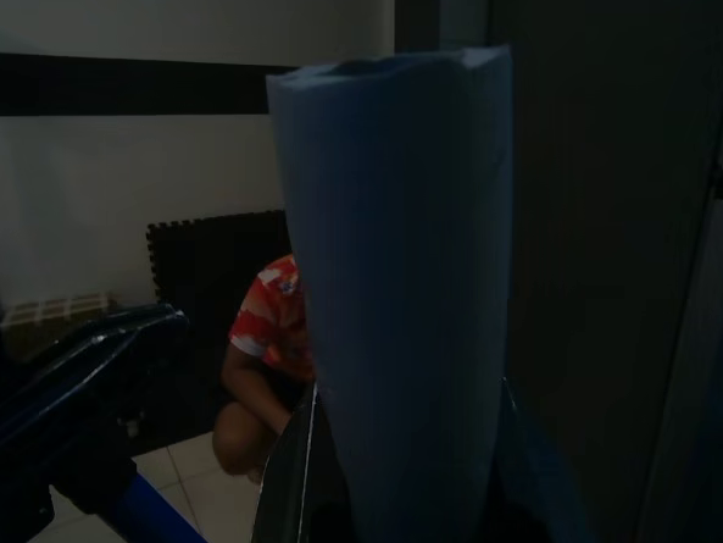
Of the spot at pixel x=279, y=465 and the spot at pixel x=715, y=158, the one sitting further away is the spot at pixel x=715, y=158.
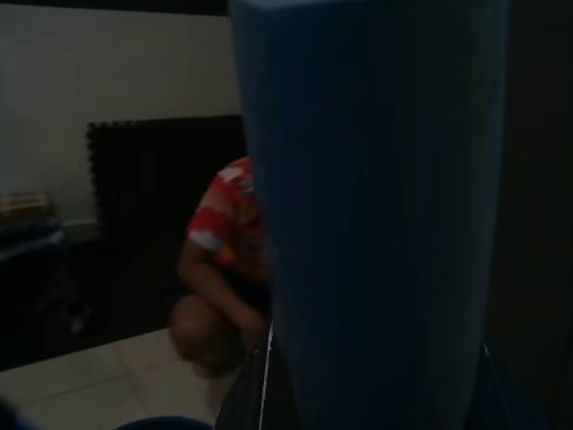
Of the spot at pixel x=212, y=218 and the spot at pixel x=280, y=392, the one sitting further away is the spot at pixel x=212, y=218.
